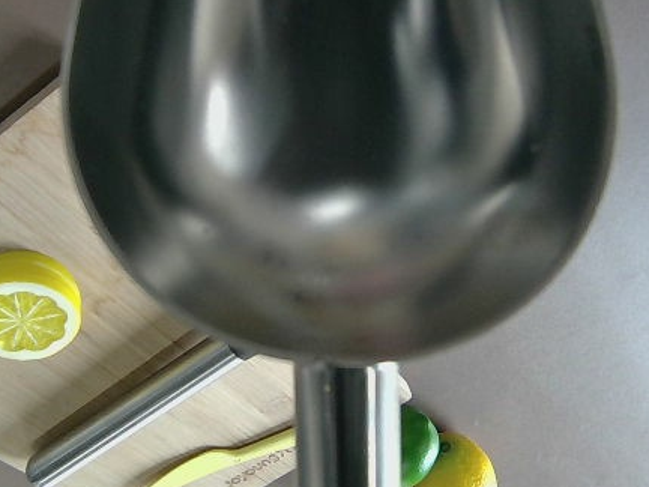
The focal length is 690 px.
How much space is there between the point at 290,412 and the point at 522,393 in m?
0.193

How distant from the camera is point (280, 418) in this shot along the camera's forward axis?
1.611ft

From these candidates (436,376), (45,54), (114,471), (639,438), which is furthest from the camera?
(639,438)

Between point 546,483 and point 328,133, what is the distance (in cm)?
55.7

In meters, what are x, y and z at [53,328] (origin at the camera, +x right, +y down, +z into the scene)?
(-0.148, 0.047, 0.375)

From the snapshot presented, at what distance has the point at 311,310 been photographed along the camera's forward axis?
0.180 m

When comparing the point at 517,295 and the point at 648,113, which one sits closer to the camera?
the point at 517,295

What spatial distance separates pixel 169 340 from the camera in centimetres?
42.6

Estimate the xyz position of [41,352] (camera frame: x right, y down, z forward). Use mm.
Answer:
(-158, 61, 383)

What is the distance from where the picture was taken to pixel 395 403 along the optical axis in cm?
15.9

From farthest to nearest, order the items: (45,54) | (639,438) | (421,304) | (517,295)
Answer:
(639,438)
(45,54)
(517,295)
(421,304)

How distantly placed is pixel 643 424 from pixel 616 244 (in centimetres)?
22.4

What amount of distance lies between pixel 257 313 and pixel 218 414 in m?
0.314

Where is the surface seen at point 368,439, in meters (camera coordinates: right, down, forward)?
(0.009, 0.040, 0.147)

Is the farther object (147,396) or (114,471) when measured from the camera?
(114,471)

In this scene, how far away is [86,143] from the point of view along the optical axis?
0.200 m

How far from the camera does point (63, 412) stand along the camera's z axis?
1.452ft

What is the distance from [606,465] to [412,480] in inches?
9.63

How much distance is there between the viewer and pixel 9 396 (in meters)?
0.424

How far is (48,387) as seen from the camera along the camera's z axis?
1.401 ft

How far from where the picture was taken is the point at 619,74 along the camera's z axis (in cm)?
40.4

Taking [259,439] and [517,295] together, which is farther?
[259,439]

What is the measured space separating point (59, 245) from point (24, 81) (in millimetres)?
90
